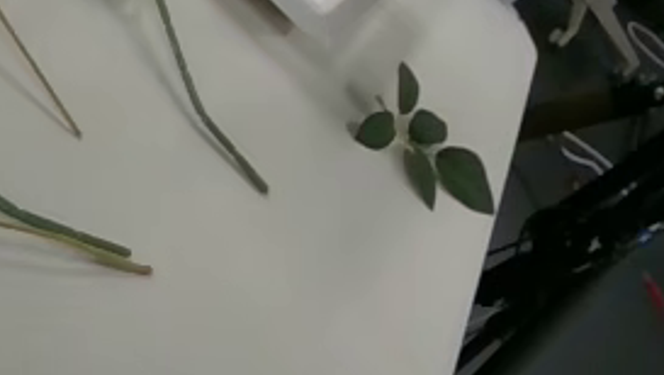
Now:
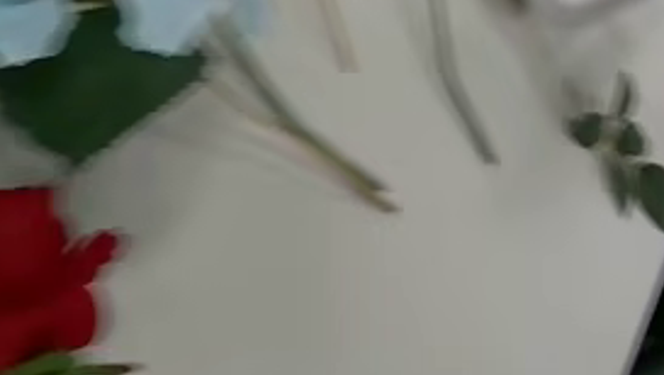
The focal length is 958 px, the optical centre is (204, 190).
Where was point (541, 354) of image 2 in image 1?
out of view
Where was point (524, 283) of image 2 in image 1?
[321, 307]
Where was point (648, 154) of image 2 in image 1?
[449, 139]
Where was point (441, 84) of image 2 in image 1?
[197, 123]
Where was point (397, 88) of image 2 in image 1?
[144, 140]
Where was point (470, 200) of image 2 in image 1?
[246, 236]
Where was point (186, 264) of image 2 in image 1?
out of view
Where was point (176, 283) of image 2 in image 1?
out of view
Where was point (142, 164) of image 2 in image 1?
out of view
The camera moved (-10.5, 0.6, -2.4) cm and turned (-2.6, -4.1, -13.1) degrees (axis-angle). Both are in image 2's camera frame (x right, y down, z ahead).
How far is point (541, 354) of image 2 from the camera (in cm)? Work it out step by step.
Match in image 1: out of view, so can't triangulate
Estimated depth ~ 58.8 cm
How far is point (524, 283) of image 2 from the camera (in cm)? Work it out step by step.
Match in image 1: (321, 307)
Lens distortion: small
With the camera's turn undone = (321, 307) rotated by (2.6, 4.1, 13.1) degrees = (365, 296)
Parallax in x = 365 - 524 = -159 px
Pixels from centre = 365 - 204 = 161 px
Depth = (focal length * move right - pixels from centre * move ahead) / parallax = (958 * (-10.5) - 161 * (-2.4)) / (-159) = (-10059 - (-386.4)) / (-159) = -9672.6 / (-159) = 60.8 cm
